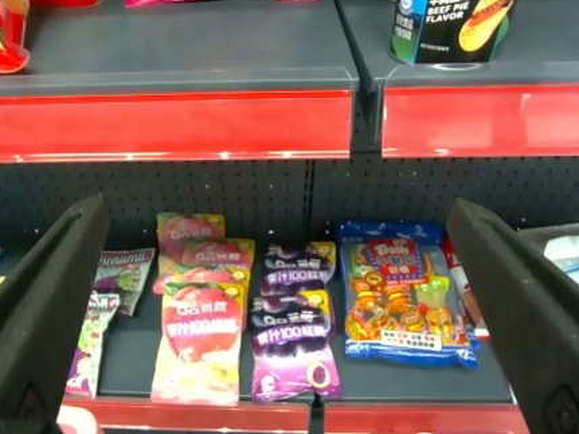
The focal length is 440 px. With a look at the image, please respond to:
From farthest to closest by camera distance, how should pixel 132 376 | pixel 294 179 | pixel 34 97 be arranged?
pixel 294 179, pixel 132 376, pixel 34 97

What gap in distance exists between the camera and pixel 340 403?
0.531 m

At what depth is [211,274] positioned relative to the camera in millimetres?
633

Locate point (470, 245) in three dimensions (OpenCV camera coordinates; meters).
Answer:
(0.048, 0.008, 0.120)

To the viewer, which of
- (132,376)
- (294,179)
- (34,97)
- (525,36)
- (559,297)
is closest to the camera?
(559,297)

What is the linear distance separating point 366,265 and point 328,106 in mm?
423

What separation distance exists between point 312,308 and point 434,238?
0.751ft

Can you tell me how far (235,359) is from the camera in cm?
55.5

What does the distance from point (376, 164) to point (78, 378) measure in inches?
19.65

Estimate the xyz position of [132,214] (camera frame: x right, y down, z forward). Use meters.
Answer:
(-0.260, -0.003, 0.707)

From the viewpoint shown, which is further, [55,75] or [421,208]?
[421,208]

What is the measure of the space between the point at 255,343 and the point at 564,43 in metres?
0.450

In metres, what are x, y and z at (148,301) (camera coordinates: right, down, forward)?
(-0.211, 0.128, 0.636)

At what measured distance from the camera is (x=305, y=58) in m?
0.285

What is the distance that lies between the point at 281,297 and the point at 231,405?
0.166 meters

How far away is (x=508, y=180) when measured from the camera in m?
0.690

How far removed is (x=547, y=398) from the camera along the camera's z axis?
0.299ft

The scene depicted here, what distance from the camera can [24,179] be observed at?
0.652 metres

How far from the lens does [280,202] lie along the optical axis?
2.294ft

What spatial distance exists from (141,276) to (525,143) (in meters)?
0.555

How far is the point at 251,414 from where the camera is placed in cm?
52.9

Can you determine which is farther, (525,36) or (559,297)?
(525,36)

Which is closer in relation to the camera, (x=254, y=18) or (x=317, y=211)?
(x=254, y=18)
